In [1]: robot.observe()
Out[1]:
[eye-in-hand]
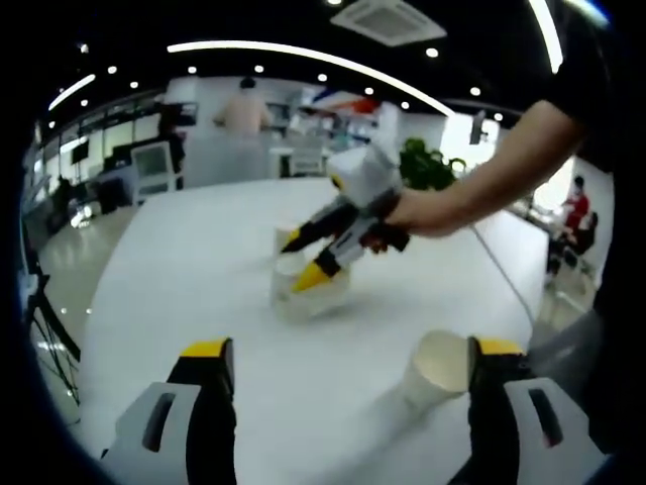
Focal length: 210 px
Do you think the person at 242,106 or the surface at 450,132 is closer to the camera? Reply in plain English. The person at 242,106 is the nearer one.
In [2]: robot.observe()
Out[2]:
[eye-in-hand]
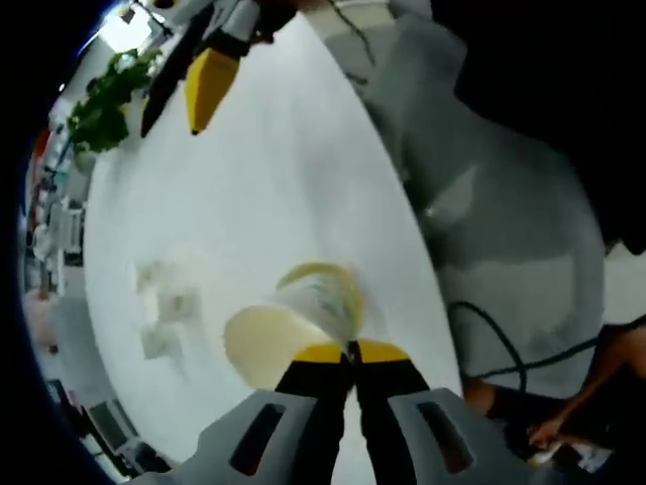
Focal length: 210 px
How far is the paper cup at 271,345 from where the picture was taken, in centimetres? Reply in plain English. Approximately 9.1 cm.
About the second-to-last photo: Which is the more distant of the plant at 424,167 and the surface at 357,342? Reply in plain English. The more distant is the plant at 424,167.
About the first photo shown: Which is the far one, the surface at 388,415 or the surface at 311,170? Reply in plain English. The surface at 311,170 is further away.
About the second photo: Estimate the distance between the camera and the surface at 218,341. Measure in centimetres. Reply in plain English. It's about 25.8 cm away.
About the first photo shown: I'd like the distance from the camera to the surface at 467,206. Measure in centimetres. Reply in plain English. Close to 21.4 cm.
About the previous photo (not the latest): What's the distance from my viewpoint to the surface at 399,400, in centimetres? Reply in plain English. Around 20.5 cm.
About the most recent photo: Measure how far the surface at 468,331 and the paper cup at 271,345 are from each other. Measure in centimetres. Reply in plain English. roughly 23.9 cm
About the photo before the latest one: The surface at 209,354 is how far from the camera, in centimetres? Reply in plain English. About 7.7 cm from the camera.
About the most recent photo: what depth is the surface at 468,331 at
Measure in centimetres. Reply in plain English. That's 22.4 cm.
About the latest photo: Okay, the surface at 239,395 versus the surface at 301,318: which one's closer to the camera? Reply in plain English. That would be the surface at 301,318.
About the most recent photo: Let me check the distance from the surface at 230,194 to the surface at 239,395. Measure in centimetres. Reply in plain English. I get 30.9 cm.
